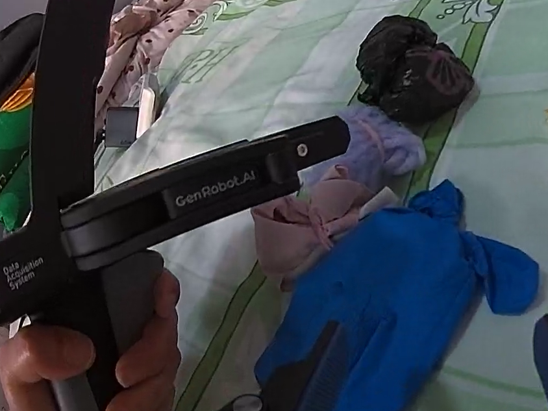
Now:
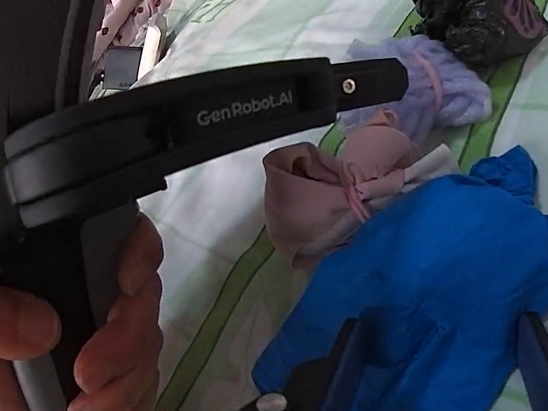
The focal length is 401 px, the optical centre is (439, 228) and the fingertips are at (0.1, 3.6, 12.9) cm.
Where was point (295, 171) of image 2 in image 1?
[276, 217]
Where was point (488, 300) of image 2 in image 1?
[418, 298]
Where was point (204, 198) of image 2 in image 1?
[206, 241]
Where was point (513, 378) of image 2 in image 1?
[441, 355]
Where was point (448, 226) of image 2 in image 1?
[384, 248]
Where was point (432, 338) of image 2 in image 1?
[379, 329]
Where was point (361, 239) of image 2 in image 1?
[328, 264]
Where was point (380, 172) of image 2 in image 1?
[339, 213]
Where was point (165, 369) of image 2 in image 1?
[182, 376]
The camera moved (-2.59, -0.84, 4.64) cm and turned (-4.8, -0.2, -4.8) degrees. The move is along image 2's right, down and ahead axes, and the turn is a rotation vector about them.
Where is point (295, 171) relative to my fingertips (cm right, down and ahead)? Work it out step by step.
Same point in image 1: (276, 217)
Lens distortion: too large to triangulate
Estimated depth: about 15.2 cm
Right of the camera: about -5.8 cm
Down from the camera: about -2.3 cm
Offset = (right, down, depth) - fingertips = (-5.8, -2.3, 15.2) - (0.1, 3.6, 12.9) = (-5.9, -5.9, 2.3) cm
Is that point where the fingertips would close? no
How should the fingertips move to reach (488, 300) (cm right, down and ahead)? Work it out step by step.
Same point in image 1: (418, 298)
Lens distortion: small
Without the rotation = (418, 298) rotated by (4.8, 0.2, 4.8) degrees = (415, 262)
Disparity in x = 415 - 488 = -73 px
Pixels from centre = 415 - 439 = -24 px
Depth = (focal length * move right - pixels from centre * move ahead) / disparity = (401 * (-2.59) - (-24) * 4.64) / (-73) = (-1038.59 - (-111.36)) / (-73) = -927.23 / (-73) = 12.7 cm
Right of the camera = (x - centre x) * depth / focal length = (488 - 439) * 12.7 / 401 = 1.6 cm
Down from the camera = (y - centre y) * depth / focal length = (300 - 228) * 12.7 / 401 = 2.3 cm
Offset = (right, down, depth) - fingertips = (1.6, 2.3, 12.7) - (0.1, 3.6, 12.9) = (1.5, -1.3, -0.2) cm
Is that point where the fingertips would close? maybe
